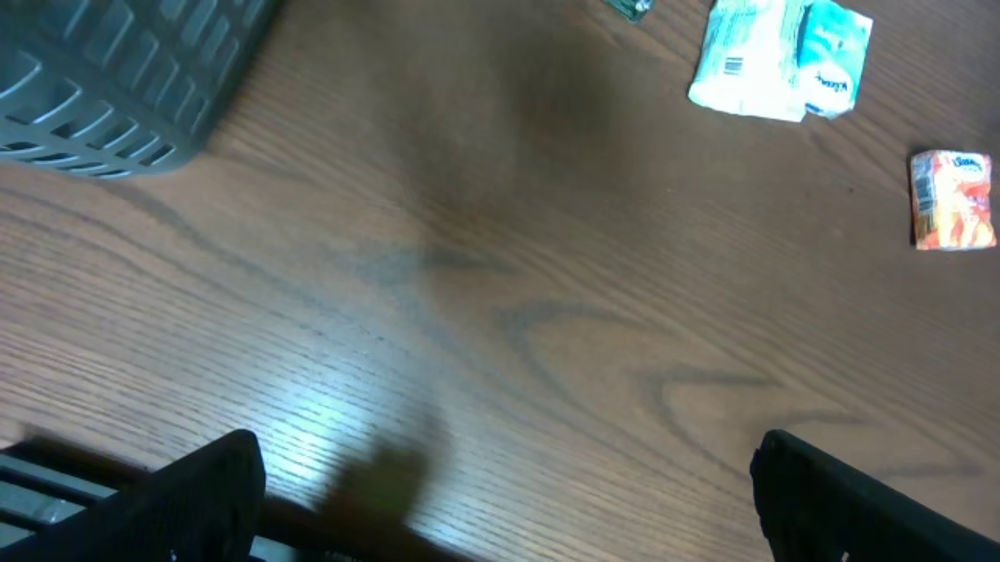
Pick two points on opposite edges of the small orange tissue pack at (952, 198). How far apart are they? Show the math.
Actual size ≈ 7.7 cm
Edges: (950, 152), (956, 250)
Size in pixels = √((956 - 950)² + (250 - 152)²) = 98 px
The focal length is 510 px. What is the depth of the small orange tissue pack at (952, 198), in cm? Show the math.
Depth = focal length · actual size / size in pixels = 510 · 7.7 / 98 = 40.1 cm
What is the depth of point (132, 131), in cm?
21.9
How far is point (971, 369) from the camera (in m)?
0.418
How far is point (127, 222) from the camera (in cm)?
29.5
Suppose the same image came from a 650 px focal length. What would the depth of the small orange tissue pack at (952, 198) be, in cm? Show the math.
Depth = focal length · actual size / size in pixels = 650 · 7.7 / 98 = 51.1 cm
